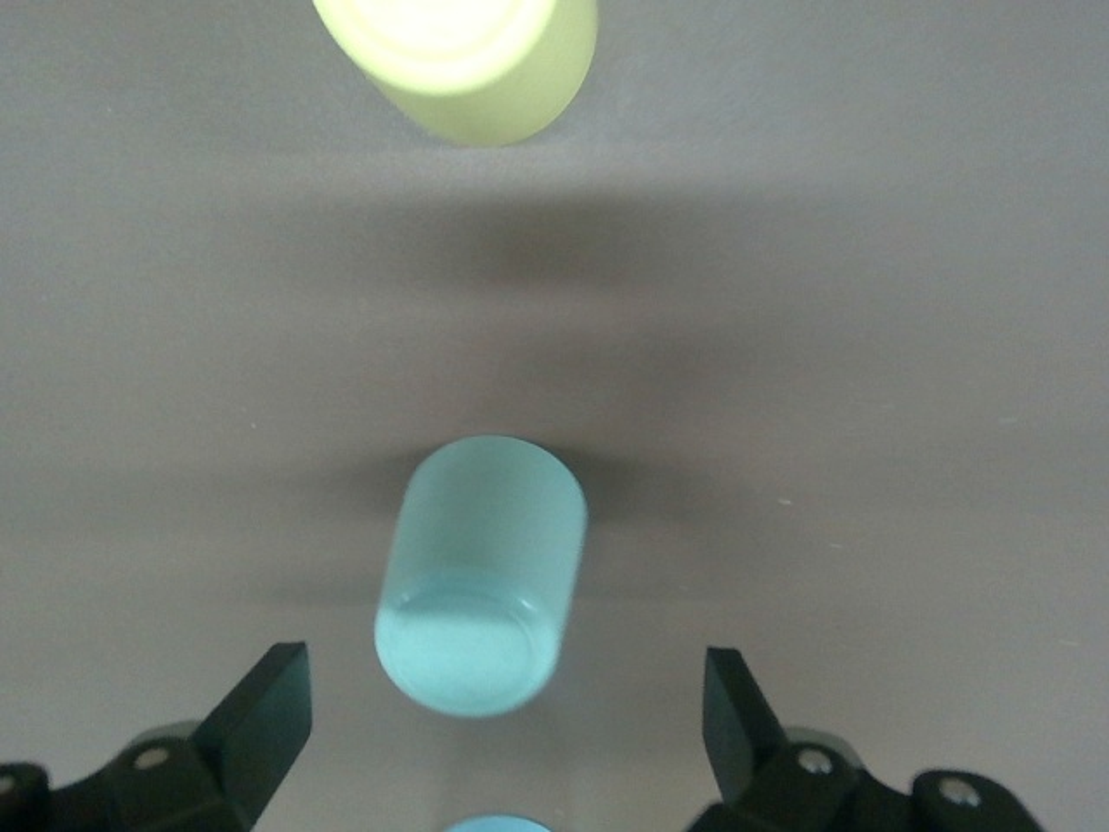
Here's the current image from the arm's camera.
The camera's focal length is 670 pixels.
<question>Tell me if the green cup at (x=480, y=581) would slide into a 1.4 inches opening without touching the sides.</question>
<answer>no</answer>
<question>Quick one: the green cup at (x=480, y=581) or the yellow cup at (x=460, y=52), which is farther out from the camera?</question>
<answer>green cup</answer>
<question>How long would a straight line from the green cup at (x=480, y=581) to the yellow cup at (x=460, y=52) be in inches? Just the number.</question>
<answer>5.4</answer>
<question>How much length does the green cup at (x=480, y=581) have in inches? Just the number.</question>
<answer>4.0</answer>
